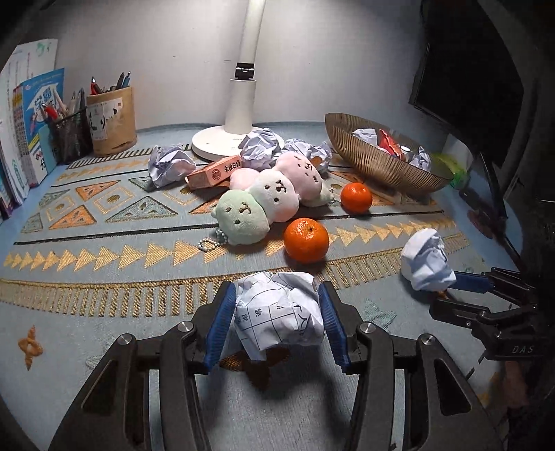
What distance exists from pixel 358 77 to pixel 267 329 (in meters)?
0.538

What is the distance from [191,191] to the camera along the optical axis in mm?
234

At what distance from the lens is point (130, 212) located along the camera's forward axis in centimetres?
19.4

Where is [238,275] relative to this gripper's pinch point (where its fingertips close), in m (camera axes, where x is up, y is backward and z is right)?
(0.000, -0.033, -0.028)

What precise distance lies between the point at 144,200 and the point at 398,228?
0.314m

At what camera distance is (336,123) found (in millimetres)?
382

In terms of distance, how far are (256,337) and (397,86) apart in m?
0.630

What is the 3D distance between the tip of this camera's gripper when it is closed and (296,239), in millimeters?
49

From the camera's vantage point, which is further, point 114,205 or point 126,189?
point 126,189

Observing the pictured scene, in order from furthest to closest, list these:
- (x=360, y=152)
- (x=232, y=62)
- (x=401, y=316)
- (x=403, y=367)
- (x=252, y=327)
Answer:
1. (x=232, y=62)
2. (x=360, y=152)
3. (x=401, y=316)
4. (x=252, y=327)
5. (x=403, y=367)

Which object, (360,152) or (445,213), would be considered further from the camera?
(445,213)

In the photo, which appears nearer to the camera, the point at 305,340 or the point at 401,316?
the point at 305,340

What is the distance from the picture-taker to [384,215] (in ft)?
0.859

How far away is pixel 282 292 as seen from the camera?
110 mm

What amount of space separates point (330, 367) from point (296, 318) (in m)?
0.060

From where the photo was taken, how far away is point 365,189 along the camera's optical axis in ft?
0.786

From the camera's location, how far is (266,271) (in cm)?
17.1

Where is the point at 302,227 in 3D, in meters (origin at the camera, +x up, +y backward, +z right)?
(0.003, -0.170, 0.022)

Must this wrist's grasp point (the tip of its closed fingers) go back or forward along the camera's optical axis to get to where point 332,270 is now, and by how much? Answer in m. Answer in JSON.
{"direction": "forward", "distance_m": 0.051}

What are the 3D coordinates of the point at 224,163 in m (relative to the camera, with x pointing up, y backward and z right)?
(0.076, -0.224, -0.056)

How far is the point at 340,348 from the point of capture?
0.240 ft

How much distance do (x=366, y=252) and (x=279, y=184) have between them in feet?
0.367

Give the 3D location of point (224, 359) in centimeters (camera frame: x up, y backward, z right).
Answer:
(-8.1, -11.5, -3.2)

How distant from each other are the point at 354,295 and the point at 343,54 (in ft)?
1.588

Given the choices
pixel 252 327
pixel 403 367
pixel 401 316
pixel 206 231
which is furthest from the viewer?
pixel 206 231

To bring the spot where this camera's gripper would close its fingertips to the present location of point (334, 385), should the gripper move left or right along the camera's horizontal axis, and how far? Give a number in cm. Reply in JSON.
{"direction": "right", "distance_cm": 4.0}

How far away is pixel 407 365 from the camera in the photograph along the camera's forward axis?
6.2 centimetres
